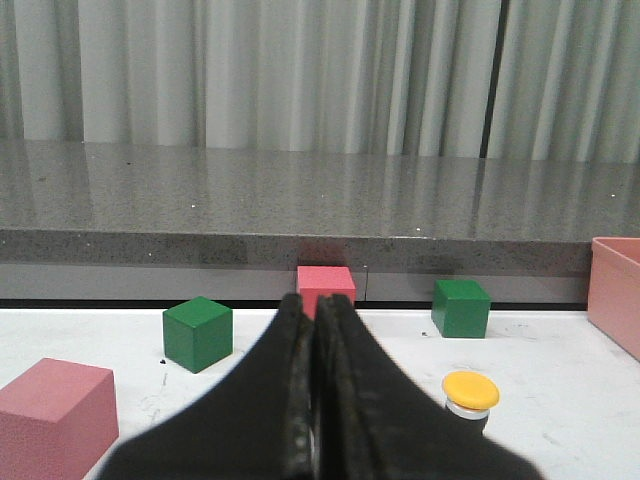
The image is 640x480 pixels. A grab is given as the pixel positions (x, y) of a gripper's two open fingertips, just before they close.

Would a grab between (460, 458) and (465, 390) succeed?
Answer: Yes

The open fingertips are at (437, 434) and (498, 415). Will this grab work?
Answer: Yes

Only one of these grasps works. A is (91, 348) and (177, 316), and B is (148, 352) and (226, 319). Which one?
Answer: B

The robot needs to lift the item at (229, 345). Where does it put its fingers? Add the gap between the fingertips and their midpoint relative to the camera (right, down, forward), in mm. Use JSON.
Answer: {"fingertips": [[155, 351], [241, 330]], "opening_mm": 85, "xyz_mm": [-117, 120, 481]}

